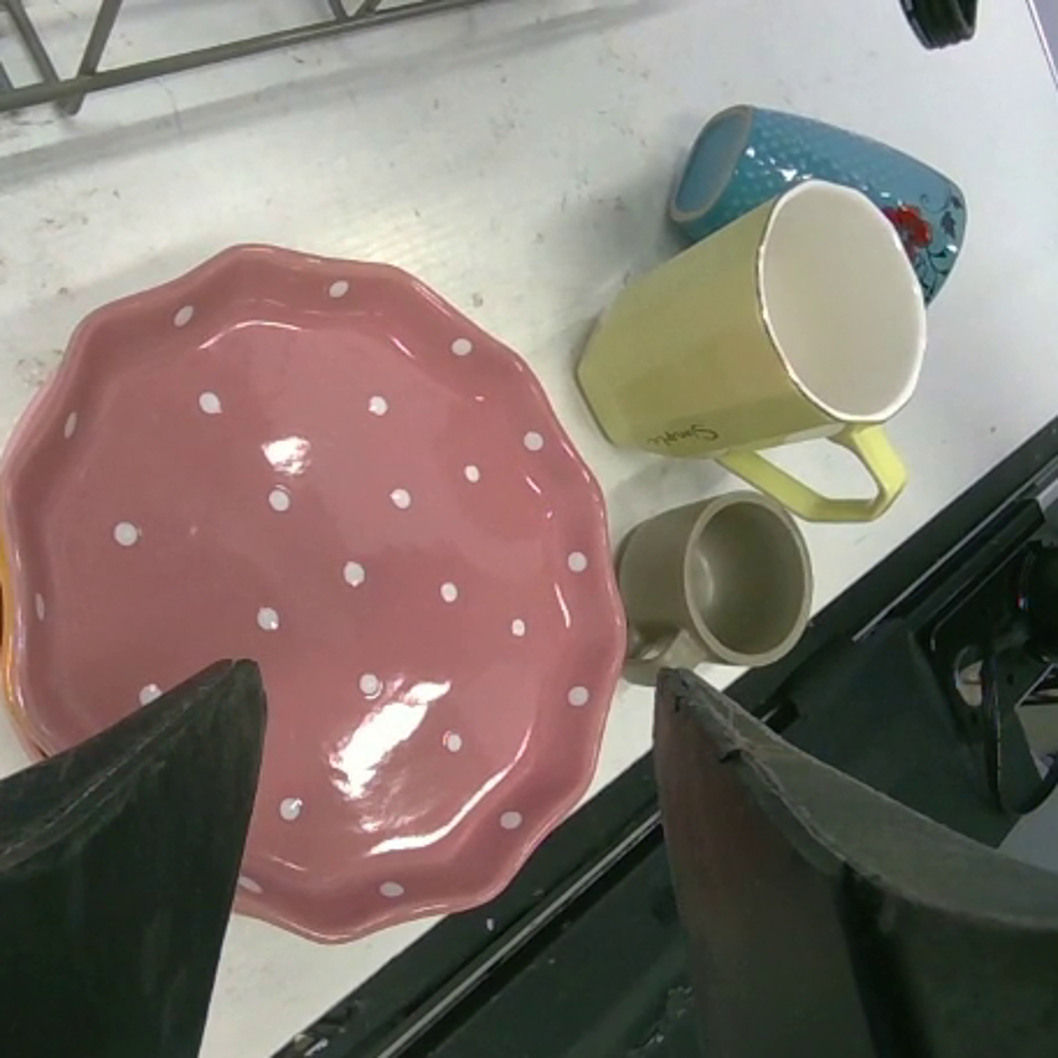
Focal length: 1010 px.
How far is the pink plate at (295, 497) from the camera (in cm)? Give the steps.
Physical size: about 19.3 cm
Edge pixels: (56, 379), (583, 793)
Size in pixels = sqrt((583 - 56)^2 + (793 - 379)^2) = 670 px
Distance = focal length * physical size / size in pixels = 1010 * 19.3 / 670 = 29.1 cm
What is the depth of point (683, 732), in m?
0.126
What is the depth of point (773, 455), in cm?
46.5
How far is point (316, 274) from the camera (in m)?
0.298
